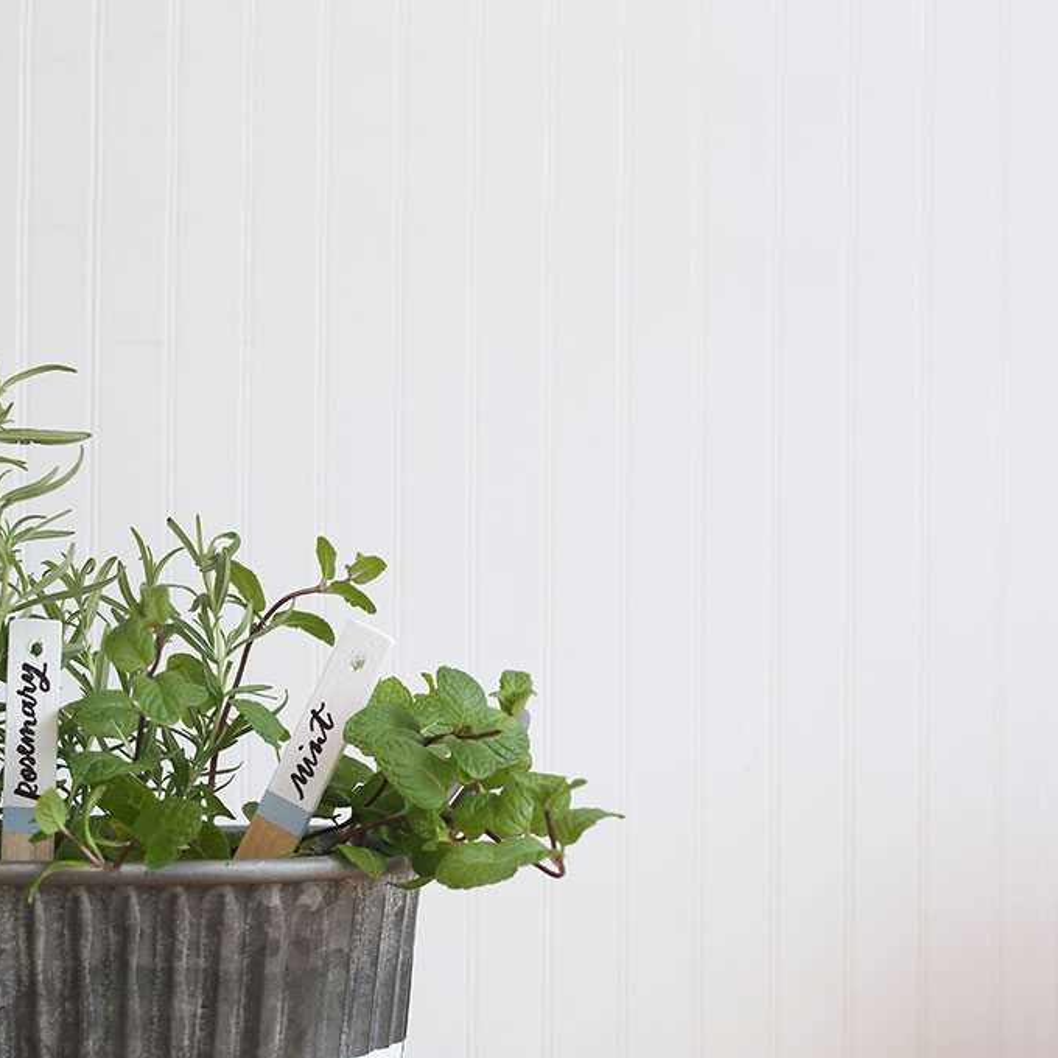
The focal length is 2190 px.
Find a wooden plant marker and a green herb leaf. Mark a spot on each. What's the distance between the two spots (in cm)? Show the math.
Wooden plant marker: at (30, 732), depth ≈ 76.4 cm
Green herb leaf: at (486, 862), depth ≈ 74.6 cm
Offset across the image ≈ 16.5 cm
Depth offset = 76.4 - 74.6 = 1.8 cm
Total distance = √(offset across the image² + depth offset²) = √(16.5² + 1.8²) = 16.6 cm
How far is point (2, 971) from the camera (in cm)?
74.8
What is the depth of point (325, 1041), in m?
0.768
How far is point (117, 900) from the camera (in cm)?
74.6
